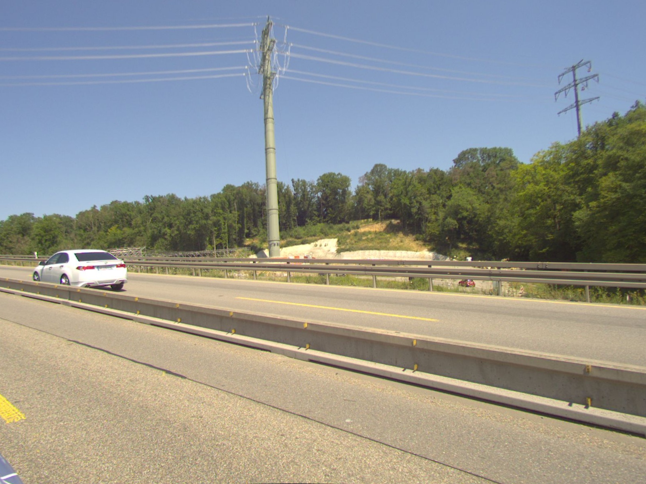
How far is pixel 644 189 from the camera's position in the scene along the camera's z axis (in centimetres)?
4761

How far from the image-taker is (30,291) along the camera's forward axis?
39.4ft

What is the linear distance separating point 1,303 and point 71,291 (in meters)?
3.07

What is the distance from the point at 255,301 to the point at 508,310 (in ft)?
19.5

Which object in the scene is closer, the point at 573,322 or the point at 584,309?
the point at 573,322

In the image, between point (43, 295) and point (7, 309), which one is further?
point (43, 295)

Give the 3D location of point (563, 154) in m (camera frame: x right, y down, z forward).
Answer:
(45.08, -16.03, 79.32)

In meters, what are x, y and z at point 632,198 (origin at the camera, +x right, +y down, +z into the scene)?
(37.13, -5.05, 51.17)

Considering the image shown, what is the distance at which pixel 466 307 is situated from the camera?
9.26 m

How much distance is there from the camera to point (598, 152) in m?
67.7

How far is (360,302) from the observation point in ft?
33.6

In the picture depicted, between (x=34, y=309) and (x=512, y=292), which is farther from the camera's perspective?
(x=512, y=292)

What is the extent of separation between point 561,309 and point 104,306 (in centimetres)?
990

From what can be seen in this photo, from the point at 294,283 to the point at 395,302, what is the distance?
6.00m

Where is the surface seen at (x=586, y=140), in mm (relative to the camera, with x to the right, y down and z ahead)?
(42202, -15806, 67859)

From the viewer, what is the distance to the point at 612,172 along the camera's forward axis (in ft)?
181

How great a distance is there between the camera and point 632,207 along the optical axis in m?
50.5

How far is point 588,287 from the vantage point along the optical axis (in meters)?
10.3

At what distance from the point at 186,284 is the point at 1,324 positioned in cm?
794

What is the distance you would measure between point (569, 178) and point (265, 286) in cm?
7543

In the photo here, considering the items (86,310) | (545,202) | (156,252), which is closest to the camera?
(86,310)

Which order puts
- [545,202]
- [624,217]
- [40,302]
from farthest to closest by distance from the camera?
1. [545,202]
2. [624,217]
3. [40,302]

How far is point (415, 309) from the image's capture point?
8.94m
